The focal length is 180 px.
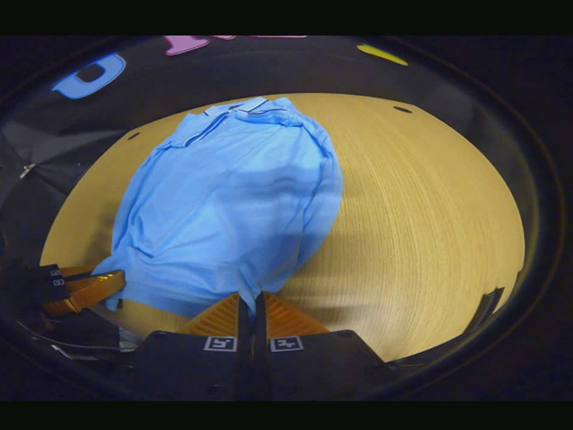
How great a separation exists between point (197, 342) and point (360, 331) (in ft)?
0.477

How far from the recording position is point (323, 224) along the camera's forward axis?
18.6 cm

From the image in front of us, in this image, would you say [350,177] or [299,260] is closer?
[299,260]

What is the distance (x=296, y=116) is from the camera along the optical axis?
0.303m

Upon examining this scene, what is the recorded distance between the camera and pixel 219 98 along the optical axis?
491mm

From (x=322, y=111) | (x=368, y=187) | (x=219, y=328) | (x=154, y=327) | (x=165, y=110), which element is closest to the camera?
(x=219, y=328)

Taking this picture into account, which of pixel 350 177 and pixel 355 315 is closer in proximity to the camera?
pixel 355 315

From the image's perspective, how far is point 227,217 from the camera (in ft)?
0.641

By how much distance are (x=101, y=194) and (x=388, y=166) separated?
2.215 ft

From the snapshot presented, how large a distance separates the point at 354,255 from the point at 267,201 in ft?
0.383

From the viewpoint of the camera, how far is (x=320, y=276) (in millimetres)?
157

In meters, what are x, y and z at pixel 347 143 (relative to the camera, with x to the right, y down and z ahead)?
(0.109, -0.136, 0.265)

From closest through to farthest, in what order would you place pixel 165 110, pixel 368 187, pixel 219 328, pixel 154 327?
pixel 219 328
pixel 154 327
pixel 368 187
pixel 165 110

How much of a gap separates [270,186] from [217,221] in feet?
0.262

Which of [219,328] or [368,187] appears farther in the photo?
[368,187]

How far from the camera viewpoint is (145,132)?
0.454 meters

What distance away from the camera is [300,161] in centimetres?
24.3

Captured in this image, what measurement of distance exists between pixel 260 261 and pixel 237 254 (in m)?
0.026

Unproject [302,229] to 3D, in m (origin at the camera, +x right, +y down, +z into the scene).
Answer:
(0.017, 0.016, 0.184)

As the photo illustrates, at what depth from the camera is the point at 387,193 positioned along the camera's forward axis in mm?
205

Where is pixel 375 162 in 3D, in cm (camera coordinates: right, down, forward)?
(14.2, -9.3, 23.8)

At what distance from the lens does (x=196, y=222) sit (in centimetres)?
19.3

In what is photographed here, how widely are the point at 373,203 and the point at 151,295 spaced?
0.939 ft
